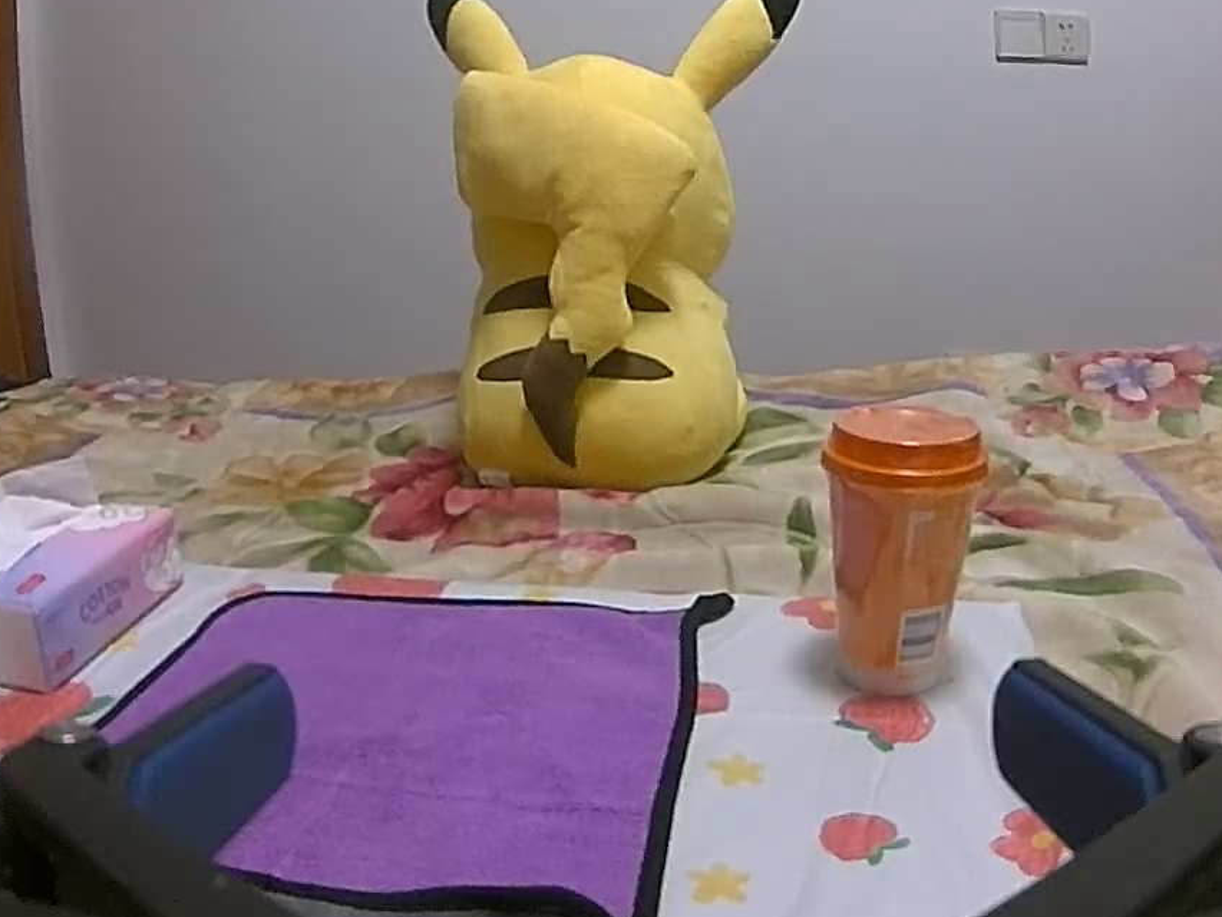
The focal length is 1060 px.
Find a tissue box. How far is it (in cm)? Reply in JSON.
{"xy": [26, 623], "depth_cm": 49.5}
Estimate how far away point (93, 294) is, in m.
1.981
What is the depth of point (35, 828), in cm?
7.2
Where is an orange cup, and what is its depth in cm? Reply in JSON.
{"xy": [902, 468], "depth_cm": 48.3}
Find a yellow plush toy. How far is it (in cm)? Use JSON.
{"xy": [600, 370], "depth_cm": 83.0}
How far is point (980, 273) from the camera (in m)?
1.807
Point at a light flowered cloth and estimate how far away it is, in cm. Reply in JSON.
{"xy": [1158, 540], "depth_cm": 70.9}
